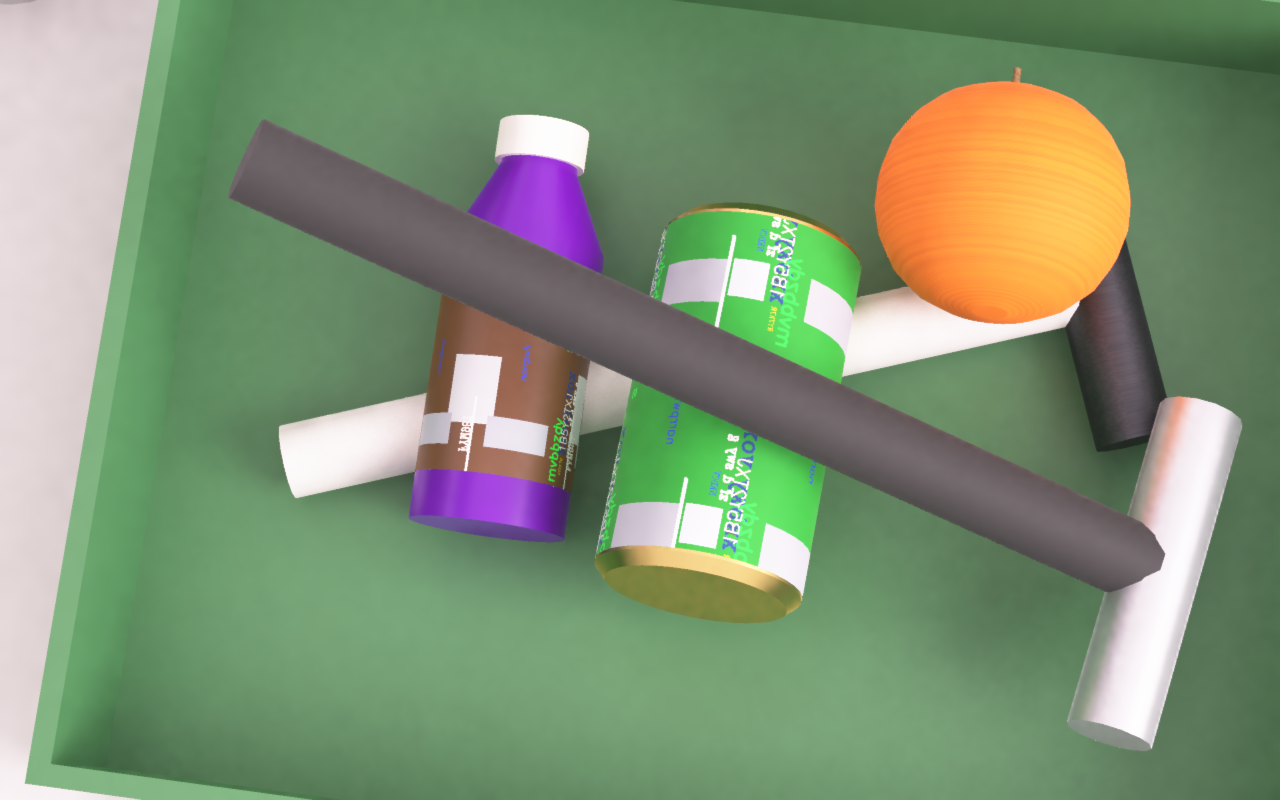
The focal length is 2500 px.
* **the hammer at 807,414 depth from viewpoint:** 74.6 centimetres.
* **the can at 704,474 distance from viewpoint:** 76.1 centimetres.
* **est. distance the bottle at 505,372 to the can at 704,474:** 7.8 centimetres.
